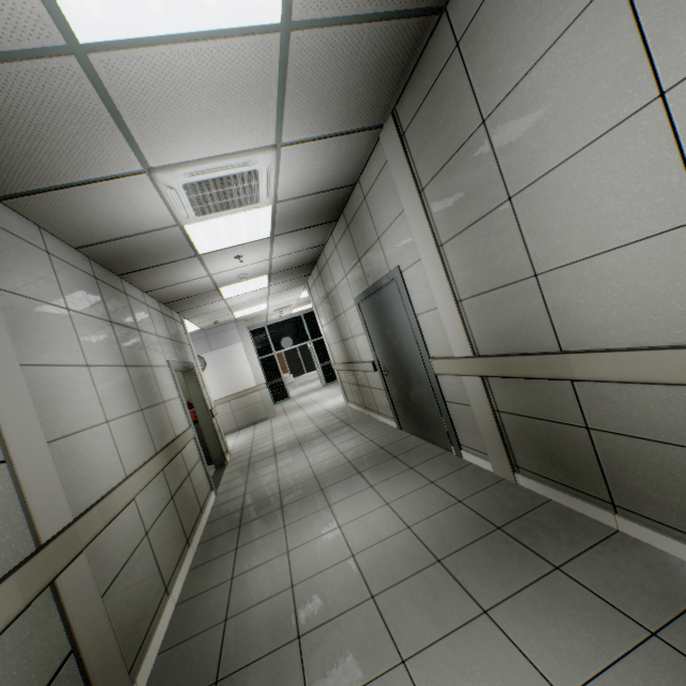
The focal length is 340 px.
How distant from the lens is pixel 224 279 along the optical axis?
19.5ft

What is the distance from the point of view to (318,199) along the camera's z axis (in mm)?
4066

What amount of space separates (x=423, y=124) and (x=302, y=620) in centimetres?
355

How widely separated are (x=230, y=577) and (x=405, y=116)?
13.5ft

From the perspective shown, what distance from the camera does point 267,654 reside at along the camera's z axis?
2047 millimetres

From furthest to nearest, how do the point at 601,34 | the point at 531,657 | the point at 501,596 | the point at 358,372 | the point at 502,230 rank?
the point at 358,372 → the point at 502,230 → the point at 501,596 → the point at 531,657 → the point at 601,34

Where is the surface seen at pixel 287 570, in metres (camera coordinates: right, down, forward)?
(-0.45, 1.85, 2.79)

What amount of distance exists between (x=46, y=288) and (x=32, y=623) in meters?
2.14

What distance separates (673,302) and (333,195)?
11.2ft

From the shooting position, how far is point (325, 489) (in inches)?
162

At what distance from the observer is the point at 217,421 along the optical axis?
7430mm

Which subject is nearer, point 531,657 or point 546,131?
point 531,657

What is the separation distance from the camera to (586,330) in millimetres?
1870

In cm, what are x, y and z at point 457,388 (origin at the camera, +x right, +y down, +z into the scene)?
(112, 45, 338)

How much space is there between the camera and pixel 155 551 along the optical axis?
2.87 meters

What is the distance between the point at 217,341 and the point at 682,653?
10.8 meters

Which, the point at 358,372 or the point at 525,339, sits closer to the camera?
the point at 525,339

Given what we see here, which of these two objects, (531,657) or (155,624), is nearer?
(531,657)

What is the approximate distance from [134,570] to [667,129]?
3841 millimetres

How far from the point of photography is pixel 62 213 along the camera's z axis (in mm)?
2713

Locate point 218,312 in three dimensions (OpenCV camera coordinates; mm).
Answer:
(-3126, -765, 8586)

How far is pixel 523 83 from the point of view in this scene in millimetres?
1754

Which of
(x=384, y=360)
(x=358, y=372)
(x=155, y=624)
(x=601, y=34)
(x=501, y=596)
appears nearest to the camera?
(x=601, y=34)
